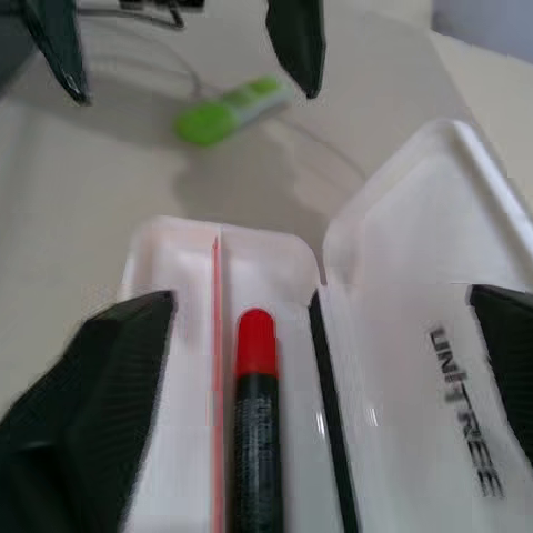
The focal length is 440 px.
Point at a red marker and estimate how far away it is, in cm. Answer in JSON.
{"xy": [258, 513], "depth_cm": 13.8}
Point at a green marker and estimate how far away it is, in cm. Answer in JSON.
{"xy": [209, 121], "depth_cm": 28.2}
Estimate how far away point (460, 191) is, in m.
0.150
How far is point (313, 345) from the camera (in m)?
0.194
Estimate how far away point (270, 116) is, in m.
0.319
